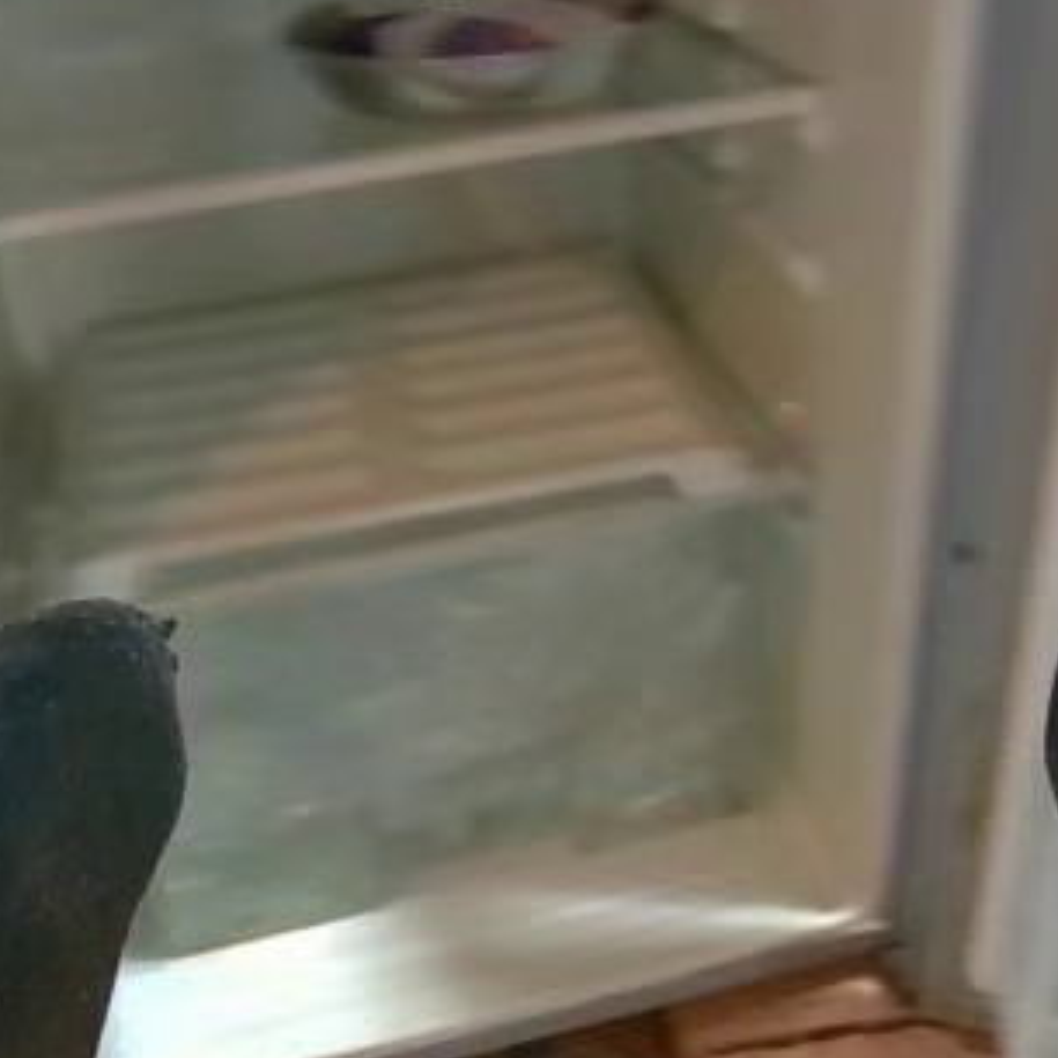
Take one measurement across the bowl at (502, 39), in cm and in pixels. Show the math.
Physical span ≈ 13.9 cm
Edge pixels: (306, 63), (636, 24)
Span in pixels = √((636 - 306)² + (63 - 24)²) = 332 px
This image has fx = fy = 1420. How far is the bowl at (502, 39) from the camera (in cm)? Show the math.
Distance from the camera = focal length · physical span / span in pixels = 1420 · 13.9 / 332 = 59.5 cm
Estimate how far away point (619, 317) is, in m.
0.755
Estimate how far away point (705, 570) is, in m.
0.698
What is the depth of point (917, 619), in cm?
60.1
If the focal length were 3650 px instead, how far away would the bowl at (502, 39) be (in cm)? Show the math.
Distance from the camera = focal length · physical span / span in pixels = 3650 · 13.9 / 332 = 152.8 cm
